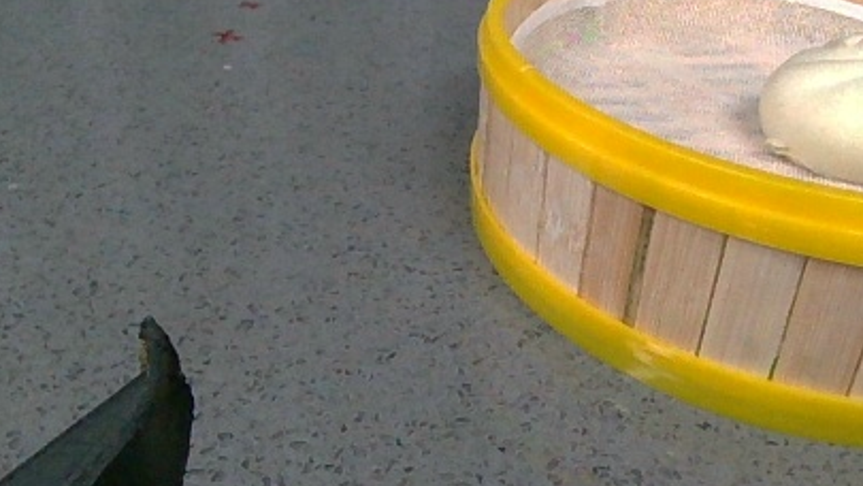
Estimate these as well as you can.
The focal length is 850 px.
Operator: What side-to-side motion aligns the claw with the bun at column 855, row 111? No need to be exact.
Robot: My estimate is 11 centimetres to the right.
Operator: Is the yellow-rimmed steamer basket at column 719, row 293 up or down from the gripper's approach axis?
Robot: Go down.
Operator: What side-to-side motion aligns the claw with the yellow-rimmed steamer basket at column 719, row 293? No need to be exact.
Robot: My estimate is 5 centimetres to the right.
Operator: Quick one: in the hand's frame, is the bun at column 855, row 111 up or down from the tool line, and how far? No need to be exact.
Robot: It's 3 centimetres down.
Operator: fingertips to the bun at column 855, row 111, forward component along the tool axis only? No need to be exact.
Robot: Something like 15 centimetres.
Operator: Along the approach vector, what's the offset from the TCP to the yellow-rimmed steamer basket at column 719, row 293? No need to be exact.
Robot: Around 8 centimetres forward.
